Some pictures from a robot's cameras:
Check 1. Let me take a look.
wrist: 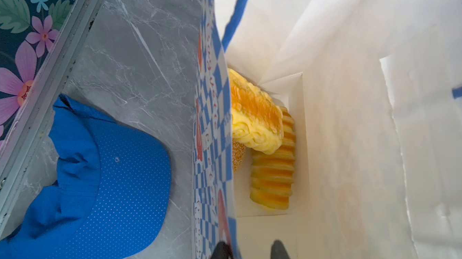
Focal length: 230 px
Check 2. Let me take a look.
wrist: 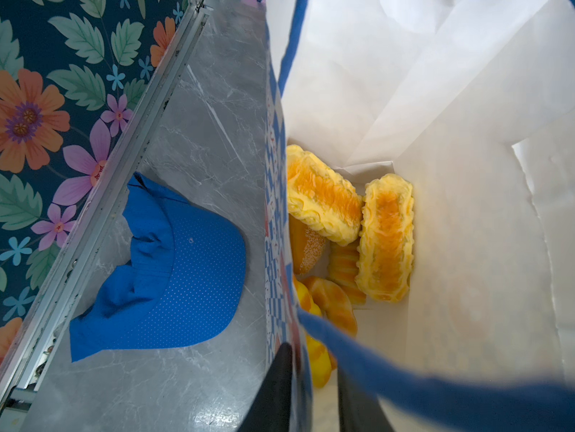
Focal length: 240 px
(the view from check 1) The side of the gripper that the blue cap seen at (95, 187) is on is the left.
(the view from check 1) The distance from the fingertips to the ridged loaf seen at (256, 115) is 0.17 m.
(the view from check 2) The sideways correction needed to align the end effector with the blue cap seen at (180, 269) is 0.16 m left.
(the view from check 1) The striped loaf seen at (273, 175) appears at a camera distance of 0.30 m.
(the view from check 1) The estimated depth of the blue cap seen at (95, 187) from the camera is 0.28 m.
